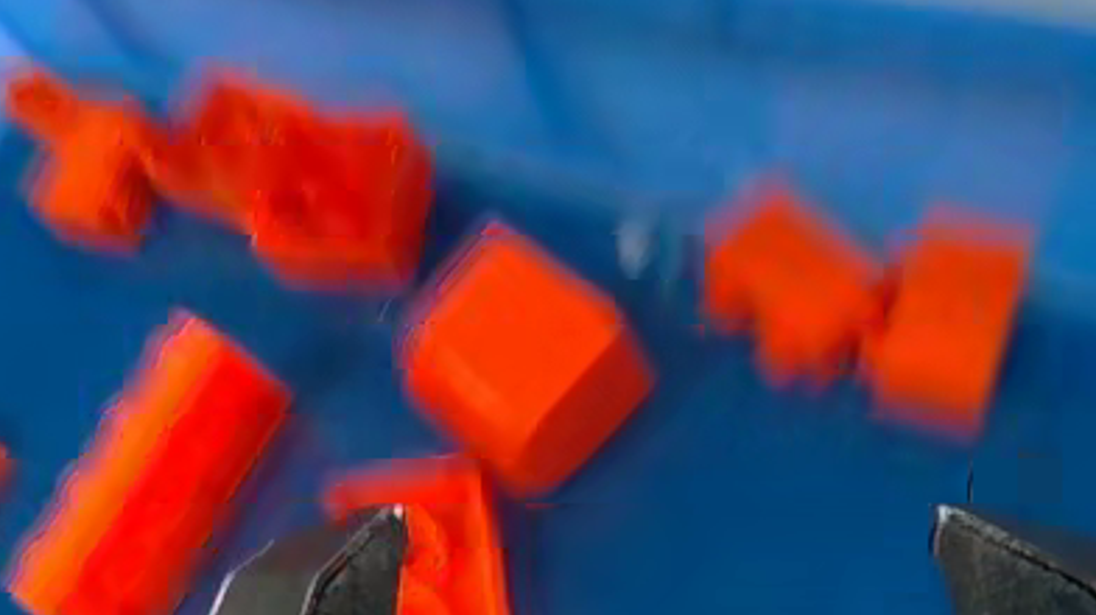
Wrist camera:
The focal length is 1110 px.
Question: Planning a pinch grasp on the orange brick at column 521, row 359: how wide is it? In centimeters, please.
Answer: 4.1

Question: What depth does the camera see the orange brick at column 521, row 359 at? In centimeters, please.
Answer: 19.7

